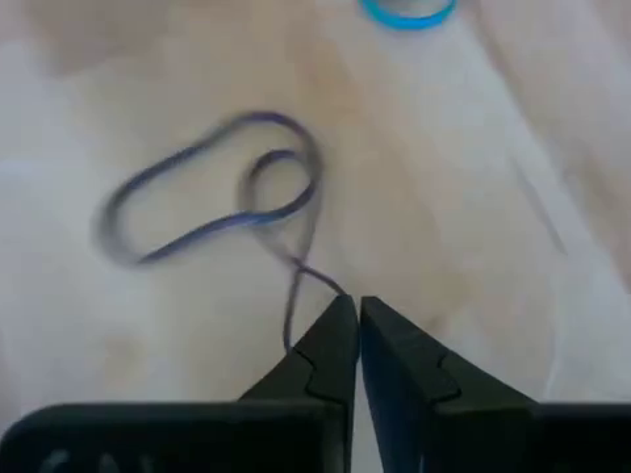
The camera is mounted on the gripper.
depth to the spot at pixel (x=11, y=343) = 12.2 cm
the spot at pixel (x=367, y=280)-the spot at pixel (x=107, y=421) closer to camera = the spot at pixel (x=107, y=421)
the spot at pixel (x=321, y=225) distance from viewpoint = 13.1 cm
